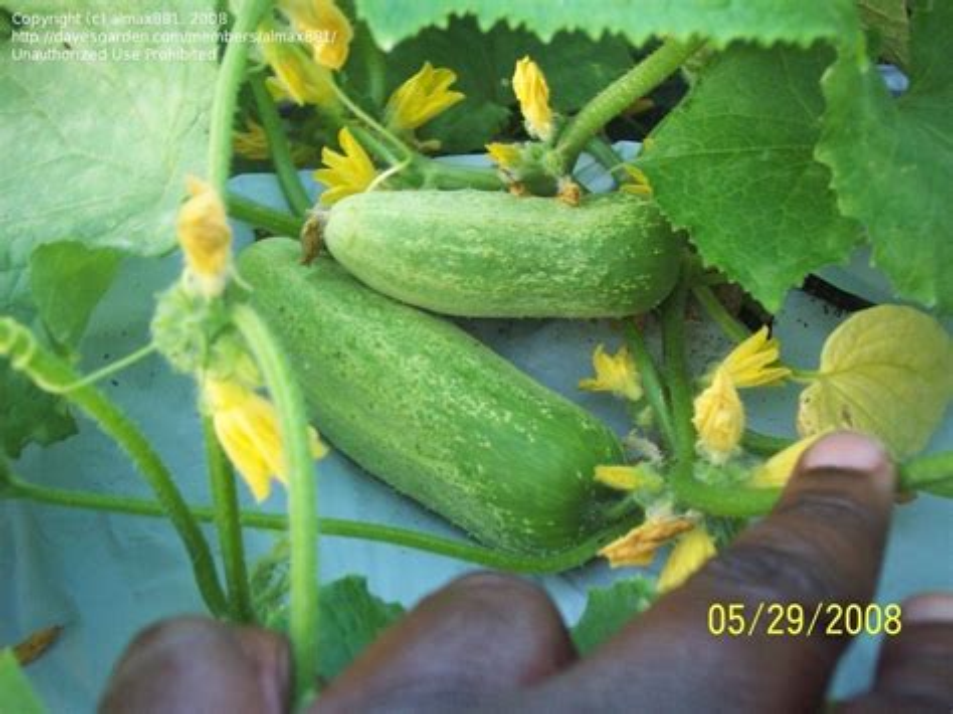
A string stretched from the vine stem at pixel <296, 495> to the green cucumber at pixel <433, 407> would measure six inches.
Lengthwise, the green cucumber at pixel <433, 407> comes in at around five inches.
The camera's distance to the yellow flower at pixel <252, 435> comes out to seventeen inches.
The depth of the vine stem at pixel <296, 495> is fifteen inches.
